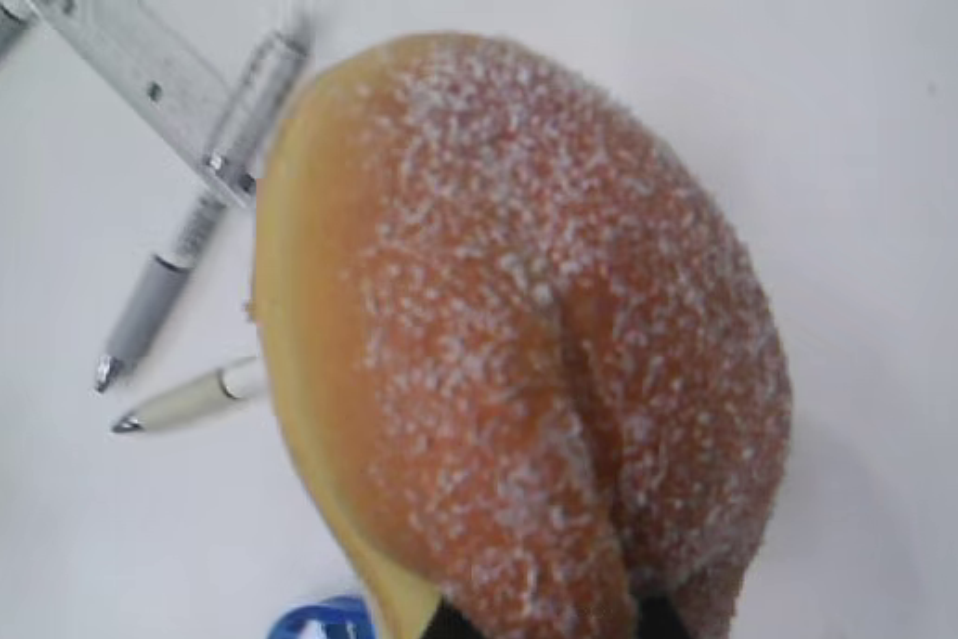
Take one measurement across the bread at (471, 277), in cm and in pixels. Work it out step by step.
True size ≈ 7.2 cm
Edge pixels: (344, 63), (656, 586)
Size in the image = √((656 - 344)² + (586 - 63)²) = 609 px
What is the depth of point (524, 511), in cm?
9.1
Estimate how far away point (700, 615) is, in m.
0.11
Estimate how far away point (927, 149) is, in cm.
22.6
